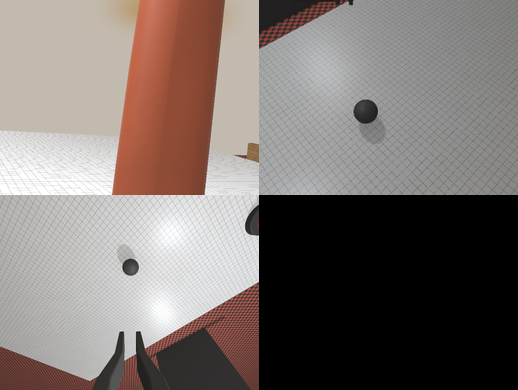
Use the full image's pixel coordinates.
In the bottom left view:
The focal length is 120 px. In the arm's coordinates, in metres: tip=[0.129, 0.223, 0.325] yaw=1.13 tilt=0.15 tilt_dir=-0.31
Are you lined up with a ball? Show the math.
Ball: pixel (130, 267)
Spot straight below the gripper: (127, 256)
Error right in the picture ≈ 0.010 m
Error up in the picture ≈ -0.019 m
Picture right, in the arm's axes = (cos(yaw), sin(yaw)) = (cos(1.13), sin(1.13)) = (0.427, 0.904)
Picture up, in the arm's axes = (-sin(yaw), cos(yaw)) = (-0.904, 0.427)
Move = error right × picture right + error up × picture up = 0.010 × (0.427, 0.904) + (-0.019) × (-0.904, 0.427) = (0.021, 0.001) m
Goal = tip + move = (0.129, 0.223) + (0.021, 0.001) = (0.150, 0.224) m
Distance to move = √(0.021² + 0.001²) = 0.021 m
Lined up (within 0.02 m)? 0.021 ≥ 0.02, so no
